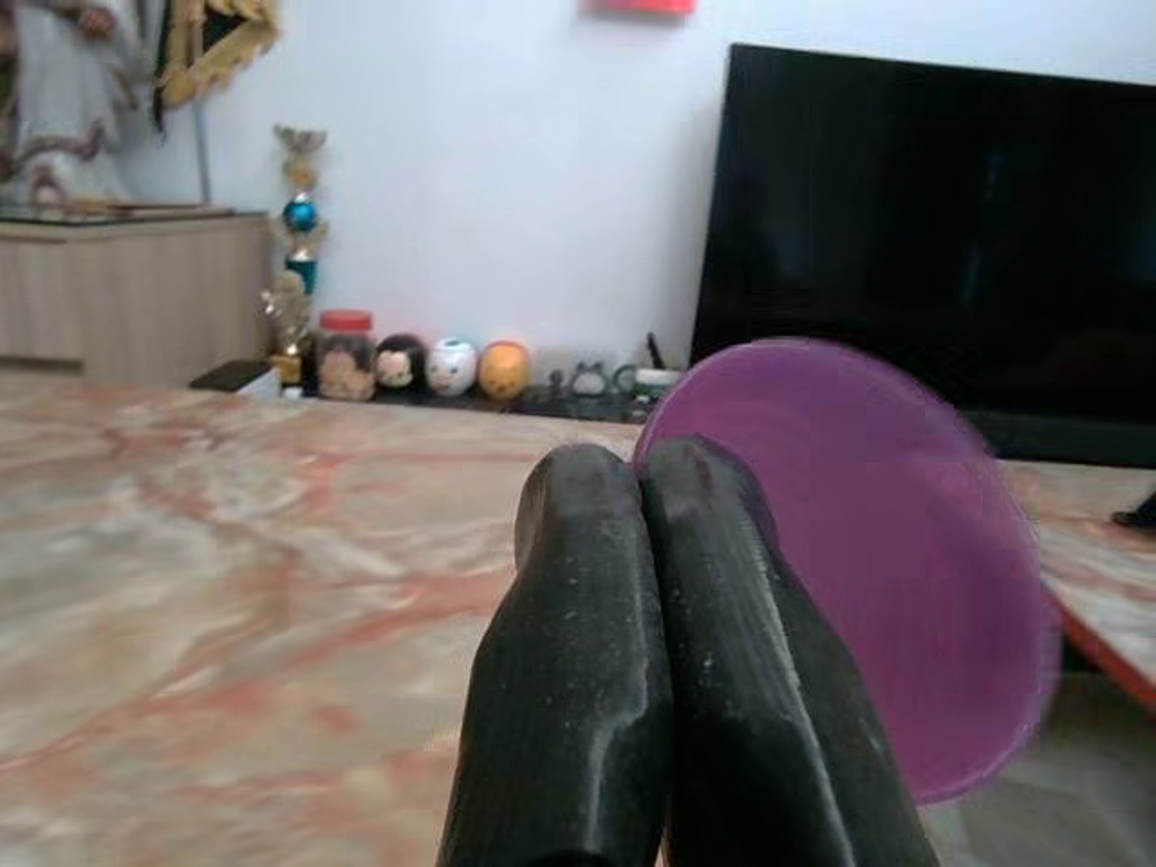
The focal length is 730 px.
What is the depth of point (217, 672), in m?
0.383
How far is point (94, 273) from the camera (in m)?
0.953
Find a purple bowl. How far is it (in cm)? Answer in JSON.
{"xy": [905, 533], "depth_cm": 13.5}
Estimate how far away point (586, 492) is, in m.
0.082
